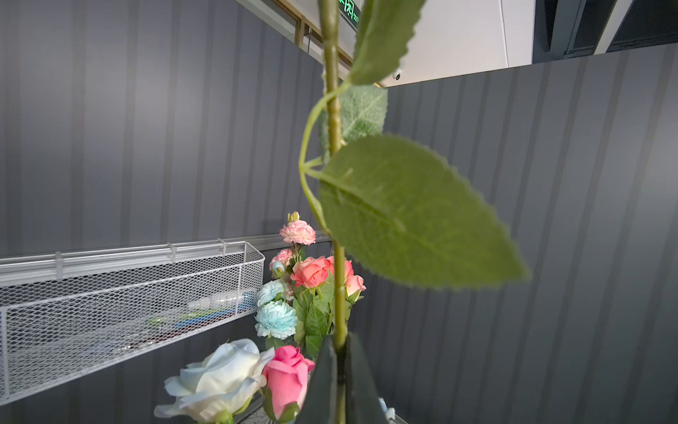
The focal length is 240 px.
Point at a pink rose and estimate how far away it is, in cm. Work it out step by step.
Location: (297, 233)
Edges: (280, 230), (315, 233)
Apparent span = sqrt((315 - 280)^2 + (233 - 230)^2) = 35 px
Real span ≈ 7.5 cm
Distance from the camera = focal length * real span / apparent span = 240 * 7.5 / 35 = 51.4 cm
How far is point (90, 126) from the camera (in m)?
0.36
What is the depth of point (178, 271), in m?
0.46
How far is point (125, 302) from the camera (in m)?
0.38
